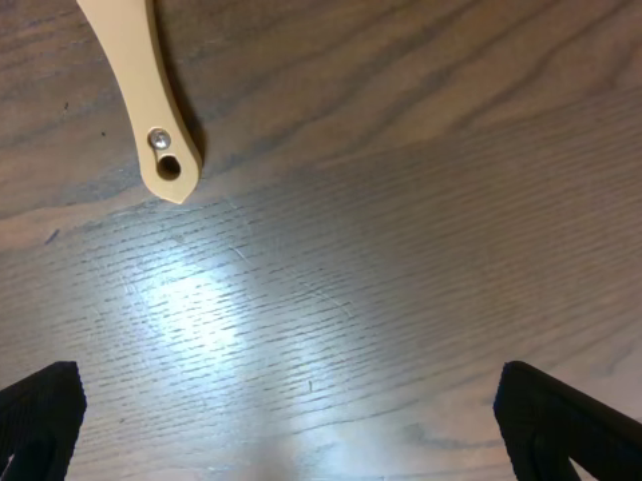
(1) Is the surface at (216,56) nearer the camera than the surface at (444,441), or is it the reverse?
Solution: The surface at (216,56)
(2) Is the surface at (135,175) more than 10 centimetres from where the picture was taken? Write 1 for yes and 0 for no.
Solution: 1
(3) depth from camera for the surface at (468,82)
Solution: ~20.0 centimetres
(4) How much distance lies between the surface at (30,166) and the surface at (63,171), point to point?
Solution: ~1.5 centimetres
